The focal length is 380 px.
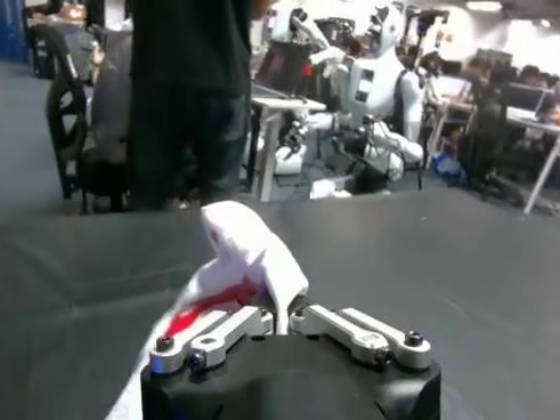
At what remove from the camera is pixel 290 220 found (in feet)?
1.984

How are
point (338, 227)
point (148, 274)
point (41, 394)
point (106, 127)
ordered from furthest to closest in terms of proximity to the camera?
point (106, 127) → point (338, 227) → point (148, 274) → point (41, 394)

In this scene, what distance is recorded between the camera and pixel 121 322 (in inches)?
14.20

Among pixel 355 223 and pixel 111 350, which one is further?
pixel 355 223

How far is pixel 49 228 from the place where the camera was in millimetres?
477

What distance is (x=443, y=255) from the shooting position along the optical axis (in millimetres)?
586

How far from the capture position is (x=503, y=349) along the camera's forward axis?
1.375 feet

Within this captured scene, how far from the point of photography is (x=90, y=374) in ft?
1.001

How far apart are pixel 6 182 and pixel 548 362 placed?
100.83 inches

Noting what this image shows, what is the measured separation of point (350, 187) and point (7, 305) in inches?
84.83

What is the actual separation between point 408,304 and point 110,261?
0.366 meters

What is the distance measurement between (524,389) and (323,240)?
0.291 meters

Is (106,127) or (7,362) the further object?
(106,127)

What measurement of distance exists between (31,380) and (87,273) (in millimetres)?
143

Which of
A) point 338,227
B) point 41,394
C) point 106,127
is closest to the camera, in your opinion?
point 41,394

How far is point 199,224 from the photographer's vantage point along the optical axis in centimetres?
54.9

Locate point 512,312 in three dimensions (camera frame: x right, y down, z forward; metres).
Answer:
(0.296, 0.130, 0.486)

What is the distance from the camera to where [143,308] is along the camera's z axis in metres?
0.383

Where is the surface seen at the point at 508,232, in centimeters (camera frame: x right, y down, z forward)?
(42.2, 4.1, 70.8)

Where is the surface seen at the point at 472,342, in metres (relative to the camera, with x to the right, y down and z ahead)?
(0.212, 0.147, 0.420)

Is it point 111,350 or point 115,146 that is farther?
point 115,146

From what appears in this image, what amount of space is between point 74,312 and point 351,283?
0.318 metres

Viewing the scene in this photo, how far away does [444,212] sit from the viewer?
741 mm
